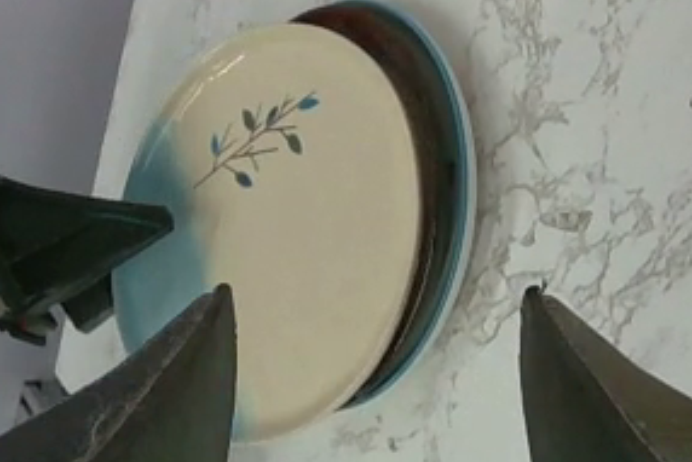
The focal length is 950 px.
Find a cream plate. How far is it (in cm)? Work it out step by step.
Position in the image: (279, 158)
Endpoints: (247, 440), (293, 26)
Apparent size = sqrt((293 - 247)**2 + (440 - 26)**2) = 417 px
Actual size ~ 20.5 cm
Depth = focal length * actual size / apparent size = 950 * 20.5 / 417 = 46.7 cm
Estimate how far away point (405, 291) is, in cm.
40.0
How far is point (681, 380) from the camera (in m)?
0.337
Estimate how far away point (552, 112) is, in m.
0.396
